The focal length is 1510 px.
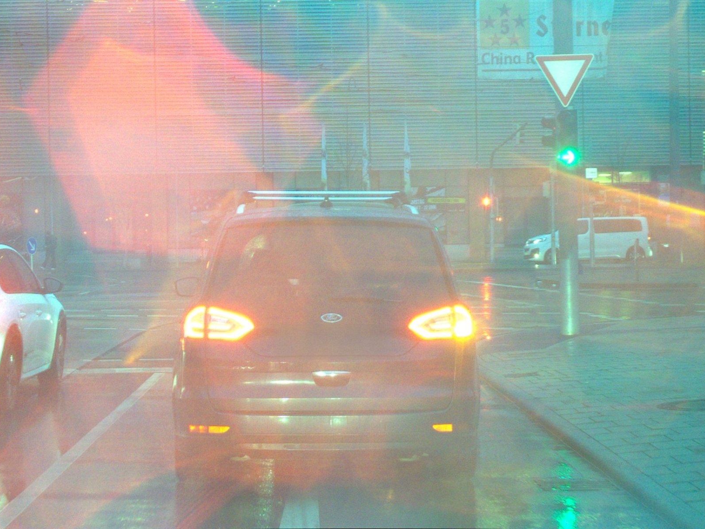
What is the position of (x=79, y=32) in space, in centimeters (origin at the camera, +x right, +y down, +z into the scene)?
(-1374, -1158, 7593)

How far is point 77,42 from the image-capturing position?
76150 millimetres

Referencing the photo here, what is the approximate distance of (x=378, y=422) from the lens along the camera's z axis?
8255 millimetres

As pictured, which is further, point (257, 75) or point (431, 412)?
point (257, 75)

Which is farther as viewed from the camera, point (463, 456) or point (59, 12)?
point (59, 12)

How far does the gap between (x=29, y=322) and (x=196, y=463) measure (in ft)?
16.5

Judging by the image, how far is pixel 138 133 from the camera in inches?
2991

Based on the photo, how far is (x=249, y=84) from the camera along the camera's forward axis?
75781 millimetres

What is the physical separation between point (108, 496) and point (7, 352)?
438 cm

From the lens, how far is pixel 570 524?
8.11m

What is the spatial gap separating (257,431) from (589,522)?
1875mm

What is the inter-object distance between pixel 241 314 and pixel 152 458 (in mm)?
910

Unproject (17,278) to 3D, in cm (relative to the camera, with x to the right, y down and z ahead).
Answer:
(-275, 11, 1241)

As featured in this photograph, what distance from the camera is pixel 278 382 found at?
26.8 feet

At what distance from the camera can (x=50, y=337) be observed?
45.6 feet

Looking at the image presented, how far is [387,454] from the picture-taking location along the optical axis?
8256 millimetres

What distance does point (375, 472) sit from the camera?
8.24 m

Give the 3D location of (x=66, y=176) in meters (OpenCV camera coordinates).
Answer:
(-14.44, -4.41, 76.36)

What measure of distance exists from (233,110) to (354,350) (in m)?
68.3

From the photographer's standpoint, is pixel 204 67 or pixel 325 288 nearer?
pixel 325 288

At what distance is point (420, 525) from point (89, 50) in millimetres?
70158
